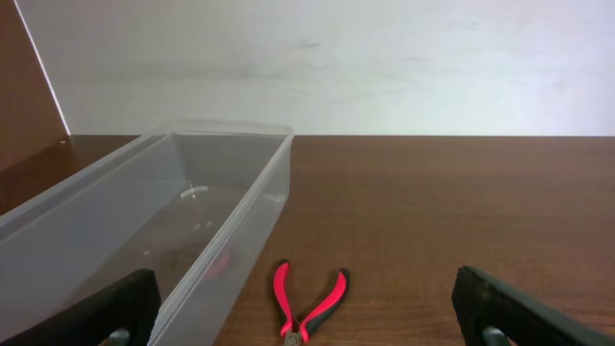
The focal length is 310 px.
Q: In this image, is the pliers at (314, 318) less than 100 mm from the tips of the fingers?
[1] No
[2] Yes
A: [1] No
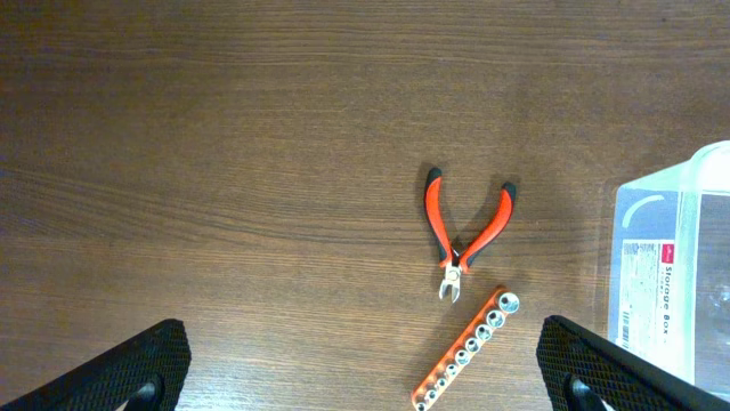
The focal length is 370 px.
Q: In this image, is the orange socket rail at (503, 301) less than 96 mm from the tips of the fingers?
[1] Yes
[2] No
A: [2] No
